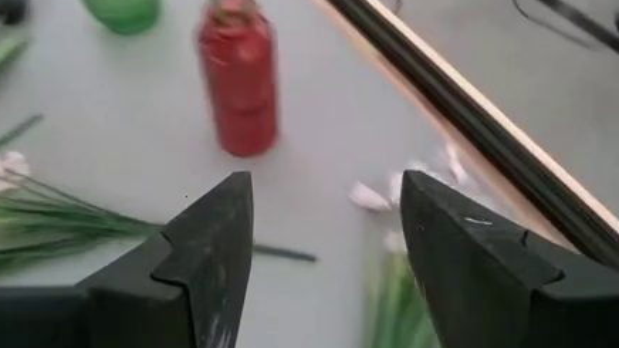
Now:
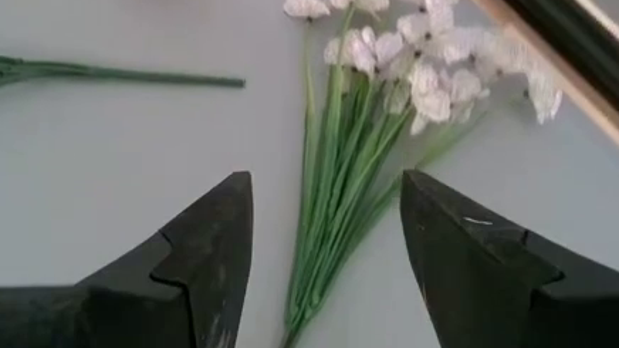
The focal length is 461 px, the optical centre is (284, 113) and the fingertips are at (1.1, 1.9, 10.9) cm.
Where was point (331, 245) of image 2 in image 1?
out of view
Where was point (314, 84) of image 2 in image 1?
[375, 267]
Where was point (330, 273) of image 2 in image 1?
out of view
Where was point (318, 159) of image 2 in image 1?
[378, 334]
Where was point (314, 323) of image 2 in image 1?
out of view
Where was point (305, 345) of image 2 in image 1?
out of view
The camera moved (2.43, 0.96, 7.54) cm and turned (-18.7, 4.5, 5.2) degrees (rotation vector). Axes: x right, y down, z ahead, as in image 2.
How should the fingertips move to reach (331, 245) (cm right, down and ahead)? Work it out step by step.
Same point in image 1: out of view, so can't triangulate
Estimated depth ≈ 23.0 cm
Right of the camera = (x - centre x) · depth / focal length = (331 - 284) · 23.0 / 461 = 2.3 cm
Down from the camera = (y - centre y) · depth / focal length = (245 - 113) · 23.0 / 461 = 6.6 cm
From the fingertips = (right, down, depth) - fingertips = (2.3, 6.6, 23.0) - (1.1, 1.9, 10.9) = (1.2, 4.7, 12.1) cm
Is that point where the fingertips would close? no
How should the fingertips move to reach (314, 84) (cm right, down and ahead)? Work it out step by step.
Same point in image 1: (375, 267)
Lens distortion: small
Corrected for the turn = (375, 267) rotated by (18.7, -4.5, -5.2) degrees = (340, 104)
Shift in x = 340 - 314 = 26 px
Pixels from centre = 340 - 284 = 56 px
Depth = (focal length · move right - pixels from centre · move ahead) / shift = (461 · 2.43 - 56 · 7.54) / 26 = (1120.23 - 422.24) / 26 = 697.99 / 26 = 26.8 cm
Right of the camera = (x - centre x) · depth / focal length = (314 - 284) · 26.8 / 461 = 1.7 cm
Down from the camera = (y - centre y) · depth / focal length = (84 - 113) · 26.8 / 461 = -1.7 cm
From the fingertips = (right, down, depth) - fingertips = (1.7, -1.7, 26.8) - (1.1, 1.9, 10.9) = (0.6, -3.6, 15.9) cm
Is that point where the fingertips would close? no
